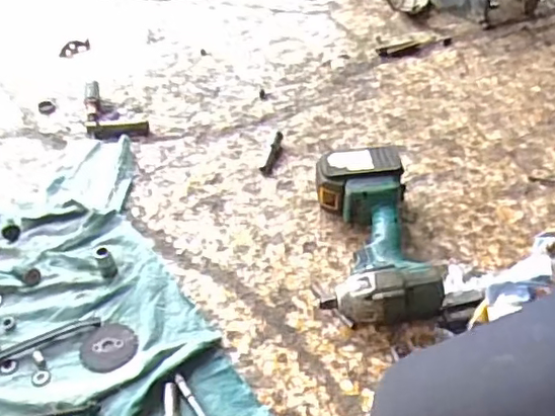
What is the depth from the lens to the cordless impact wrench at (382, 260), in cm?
76.9
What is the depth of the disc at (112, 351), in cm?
69.9
